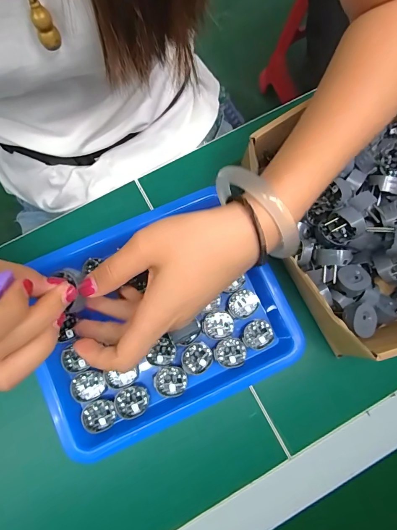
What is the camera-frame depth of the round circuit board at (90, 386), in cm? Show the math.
Edge pixels: (69, 386), (106, 386)
Actual span parallel to the image plane ~ 3.2 cm
Span in the image = 106 - 69 = 37 px
Focal length ~ 330 px
Distance from the camera = focal length * actual span / span in the image = 330 * 3.2 / 37 = 28.5 cm
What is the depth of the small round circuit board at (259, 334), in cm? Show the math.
Edge pixels: (241, 335), (274, 335)
Actual span parallel to the image plane ~ 2.9 cm
Span in the image = 274 - 241 = 33 px
Distance from the camera = focal length * actual span / span in the image = 330 * 2.9 / 33 = 29.0 cm
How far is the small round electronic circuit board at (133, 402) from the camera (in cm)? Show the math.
Edge pixels: (113, 402), (149, 402)
Actual span parallel to the image plane ~ 3.0 cm
Span in the image = 149 - 113 = 36 px
Distance from the camera = focal length * actual span / span in the image = 330 * 3.0 / 36 = 27.5 cm
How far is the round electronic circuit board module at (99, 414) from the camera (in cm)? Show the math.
Edge pixels: (80, 416), (117, 416)
Actual span parallel to the image plane ~ 3.1 cm
Span in the image = 117 - 80 = 37 px
Distance from the camera = focal length * actual span / span in the image = 330 * 3.1 / 37 = 27.6 cm
